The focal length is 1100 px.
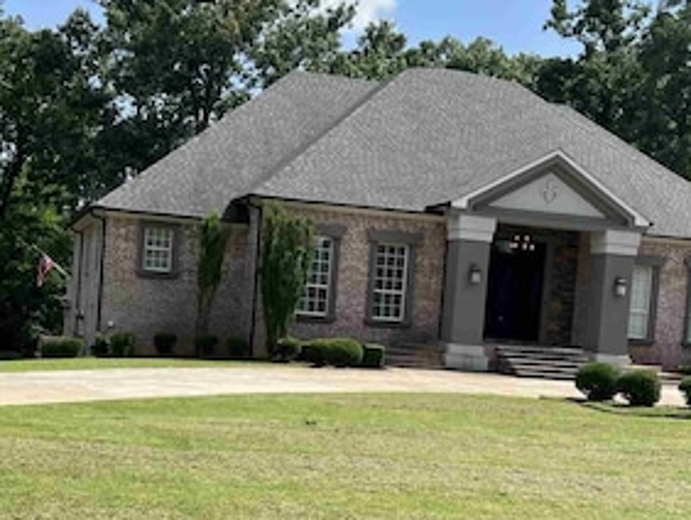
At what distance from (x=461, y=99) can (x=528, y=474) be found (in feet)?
75.6

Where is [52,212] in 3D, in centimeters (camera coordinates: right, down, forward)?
(-1189, -190, 4535)

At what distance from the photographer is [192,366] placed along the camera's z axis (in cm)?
2320

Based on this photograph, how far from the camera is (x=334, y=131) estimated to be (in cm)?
2997

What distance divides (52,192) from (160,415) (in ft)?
108

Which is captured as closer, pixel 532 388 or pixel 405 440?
pixel 405 440

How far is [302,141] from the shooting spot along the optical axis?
3091 centimetres

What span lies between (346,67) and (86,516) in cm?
3979

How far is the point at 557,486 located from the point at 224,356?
17640 mm

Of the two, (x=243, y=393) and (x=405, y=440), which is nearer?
(x=405, y=440)

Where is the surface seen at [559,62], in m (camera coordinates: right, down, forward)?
(9.19, -8.39, 47.78)

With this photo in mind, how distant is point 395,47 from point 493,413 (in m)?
38.3

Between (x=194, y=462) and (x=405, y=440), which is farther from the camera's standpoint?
(x=405, y=440)

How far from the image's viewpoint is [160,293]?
27.7 metres

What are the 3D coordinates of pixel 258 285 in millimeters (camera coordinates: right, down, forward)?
(-2079, 635, 26501)

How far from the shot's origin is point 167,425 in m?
13.0

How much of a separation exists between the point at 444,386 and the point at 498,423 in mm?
6327

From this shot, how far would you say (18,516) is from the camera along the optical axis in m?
7.59

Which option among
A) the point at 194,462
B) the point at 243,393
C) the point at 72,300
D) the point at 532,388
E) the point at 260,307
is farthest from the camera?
the point at 72,300

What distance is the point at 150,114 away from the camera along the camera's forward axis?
4345 cm

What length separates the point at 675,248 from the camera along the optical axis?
29611 millimetres

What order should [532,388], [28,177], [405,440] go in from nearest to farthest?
[405,440]
[532,388]
[28,177]

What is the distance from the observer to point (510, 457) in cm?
1202
